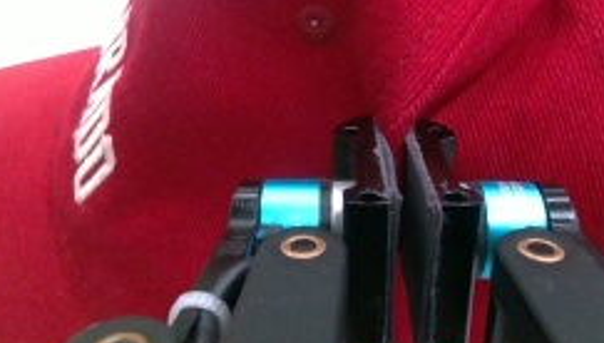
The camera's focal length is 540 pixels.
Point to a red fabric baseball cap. (x=331, y=75)
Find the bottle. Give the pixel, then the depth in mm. Bottle not visible
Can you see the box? No
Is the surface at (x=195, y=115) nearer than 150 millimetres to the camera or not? Yes
